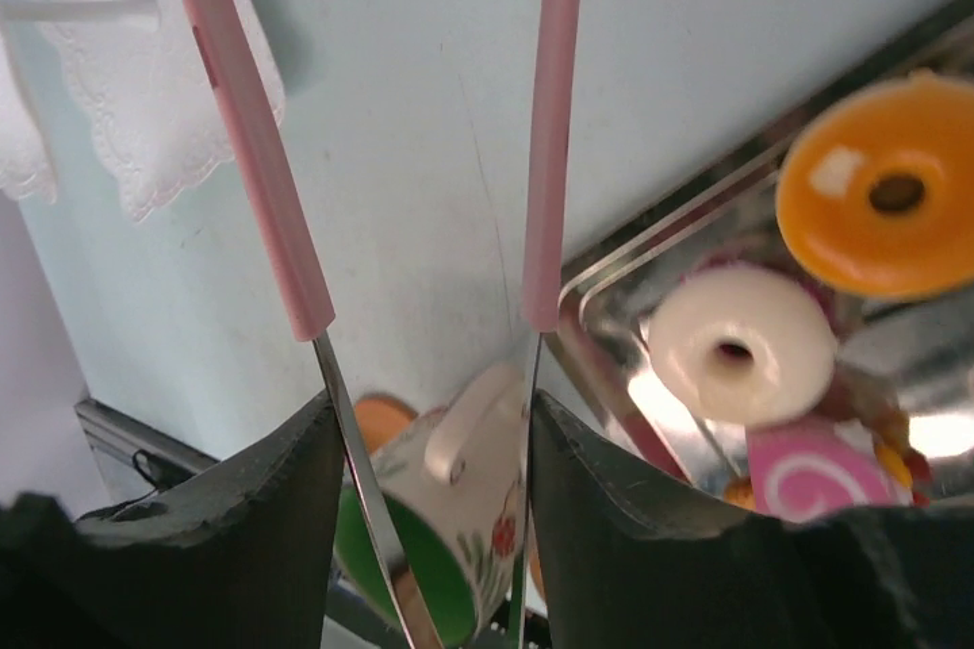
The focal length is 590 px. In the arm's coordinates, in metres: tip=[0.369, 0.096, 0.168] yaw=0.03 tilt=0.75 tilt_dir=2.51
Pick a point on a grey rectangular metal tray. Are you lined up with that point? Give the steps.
Grey rectangular metal tray: at (923, 345)
Where the gripper would land if lowered vertically: (644, 241)
Offset right in the picture ≈ 0.108 m
Offset up in the picture ≈ -0.023 m
Picture right, in the arm's axes = (cos(yaw), sin(yaw)) = (cos(0.03), sin(0.03)) = (1.000, 0.030)
Picture up, in the arm's axes = (-sin(yaw), cos(yaw)) = (-0.030, 1.000)
Move = offset right * picture right + offset up * picture up = 0.108 * (1.000, 0.030) + (-0.023) * (-0.030, 1.000) = (0.109, -0.020) m
Target = tip + move = (0.369, 0.096) + (0.109, -0.020) = (0.478, 0.076) m
Distance to move = sqrt(0.109^2 + (-0.020)^2) = 0.111 m
Lined up (within 0.02 m)? 0.111 >= 0.02, so no
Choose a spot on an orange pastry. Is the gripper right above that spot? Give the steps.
Orange pastry: at (892, 188)
Where the gripper would land if lowered vertically: (644, 241)
Offset right in the picture ≈ 0.083 m
Offset up in the picture ≈ 0.038 m
Picture right, in the arm's axes = (cos(yaw), sin(yaw)) = (cos(0.03), sin(0.03)) = (1.000, 0.030)
Picture up, in the arm's axes = (-sin(yaw), cos(yaw)) = (-0.030, 1.000)
Move = offset right * picture right + offset up * picture up = 0.083 * (1.000, 0.030) + 0.038 * (-0.030, 1.000) = (0.082, 0.040) m
Target = tip + move = (0.369, 0.096) + (0.082, 0.040) = (0.451, 0.136) m
Distance to move = sqrt(0.082^2 + 0.040^2) = 0.091 m
Lined up (within 0.02 m)? 0.091 >= 0.02, so no
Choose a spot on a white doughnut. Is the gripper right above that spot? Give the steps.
White doughnut: at (740, 307)
Where the gripper would land if lowered vertically: (644, 241)
Offset right in the picture ≈ 0.048 m
Offset up in the picture ≈ -0.012 m
Picture right, in the arm's axes = (cos(yaw), sin(yaw)) = (cos(0.03), sin(0.03)) = (1.000, 0.030)
Picture up, in the arm's axes = (-sin(yaw), cos(yaw)) = (-0.030, 1.000)
Move = offset right * picture right + offset up * picture up = 0.048 * (1.000, 0.030) + (-0.012) * (-0.030, 1.000) = (0.048, -0.011) m
Target = tip + move = (0.369, 0.096) + (0.048, -0.011) = (0.417, 0.085) m
Distance to move = sqrt(0.048^2 + (-0.011)^2) = 0.049 m
Lined up (within 0.02 m)? 0.049 >= 0.02, so no
